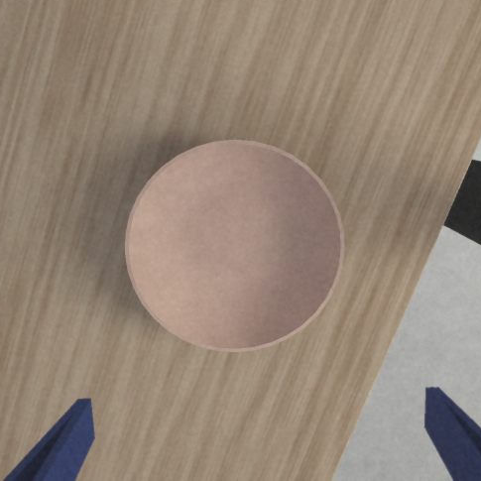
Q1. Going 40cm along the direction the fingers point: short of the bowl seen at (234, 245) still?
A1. No

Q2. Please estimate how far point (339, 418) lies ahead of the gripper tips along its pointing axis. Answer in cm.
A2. 31.1

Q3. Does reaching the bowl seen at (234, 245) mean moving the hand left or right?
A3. left

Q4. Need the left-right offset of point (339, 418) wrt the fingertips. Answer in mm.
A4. right by 80

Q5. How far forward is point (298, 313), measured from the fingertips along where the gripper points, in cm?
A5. 28.4

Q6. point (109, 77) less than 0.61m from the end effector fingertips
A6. Yes

